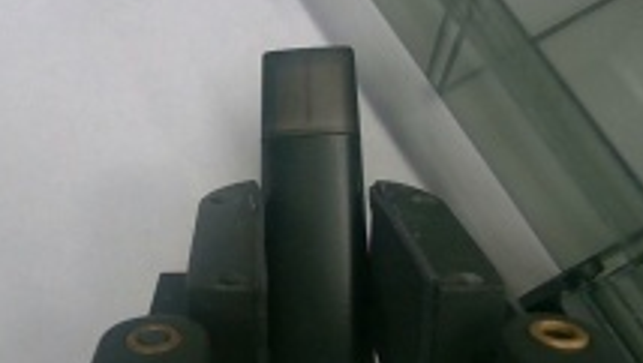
Question: At what distance from the camera does the small dark grey rectangular block at [307, 103] appear?
(A) 58 mm
(B) 105 mm
(C) 340 mm
(D) 189 mm
Answer: (B)

Question: In this picture, how far from the camera is the box wall at [476, 58]?
(A) 77 mm
(B) 52 mm
(C) 35 mm
(D) 114 mm
Answer: (D)

Question: Find the distance between the spot at [25, 28] and the camera.
(A) 149 mm
(B) 916 mm
(C) 273 mm
(D) 500 mm
Answer: (A)

Question: How far is the spot at [449, 40] from where the picture was taken?
(A) 369 mm
(B) 212 mm
(C) 122 mm
(D) 642 mm
Answer: (C)

Question: Tell me the distance from the viewpoint to the spot at [368, 49].
(A) 38 mm
(B) 75 mm
(C) 20 mm
(D) 147 mm
Answer: (D)

